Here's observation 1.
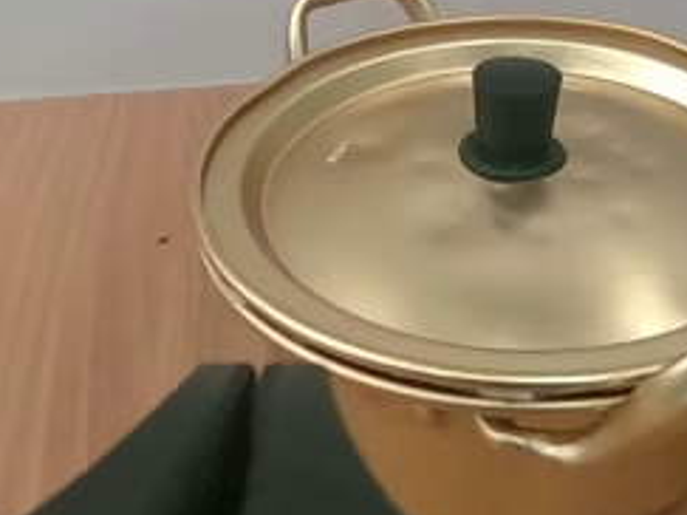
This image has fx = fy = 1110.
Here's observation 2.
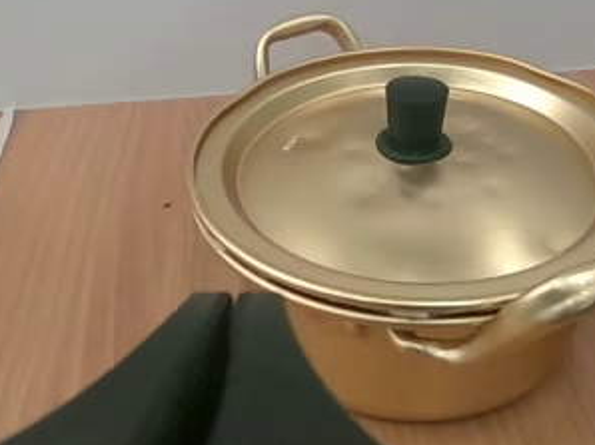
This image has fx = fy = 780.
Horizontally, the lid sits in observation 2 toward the right.
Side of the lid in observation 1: right.
